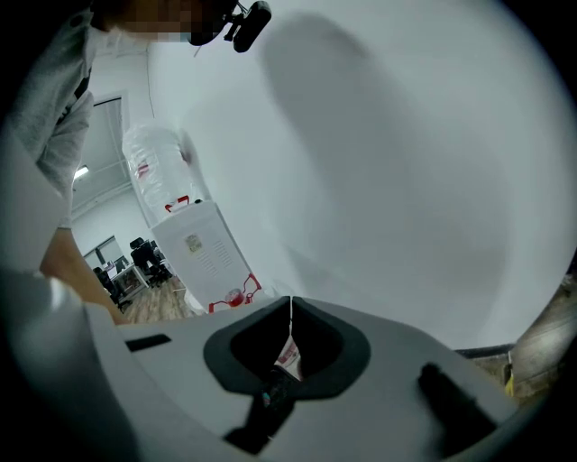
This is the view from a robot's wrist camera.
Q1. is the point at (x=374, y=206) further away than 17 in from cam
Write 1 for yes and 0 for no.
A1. 0

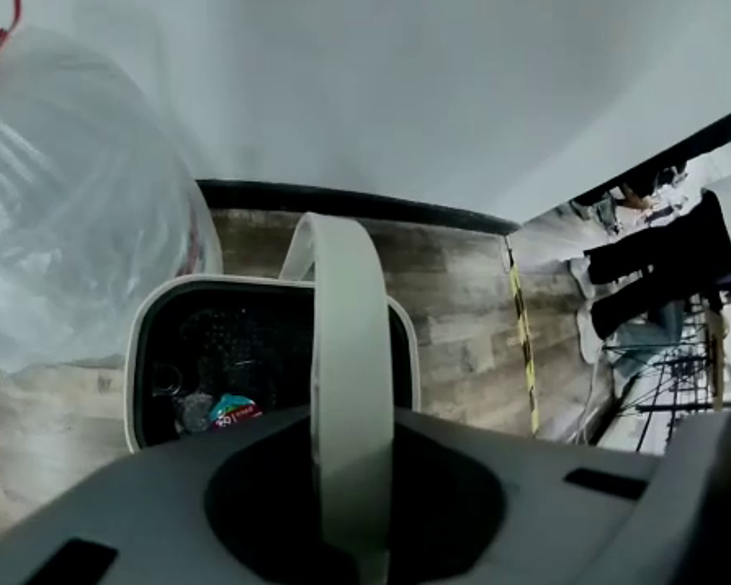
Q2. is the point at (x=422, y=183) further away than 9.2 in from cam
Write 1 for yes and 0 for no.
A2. 1

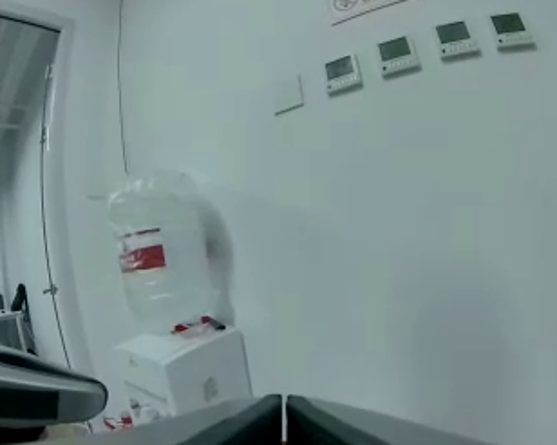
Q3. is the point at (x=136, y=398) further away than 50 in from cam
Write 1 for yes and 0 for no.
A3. 0

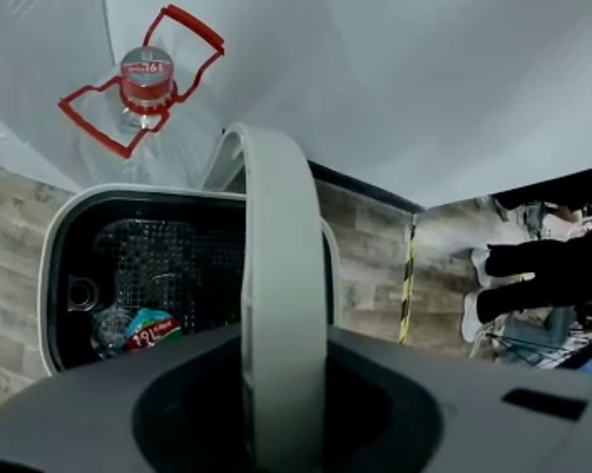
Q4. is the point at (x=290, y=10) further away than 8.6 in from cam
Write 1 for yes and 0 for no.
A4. 1

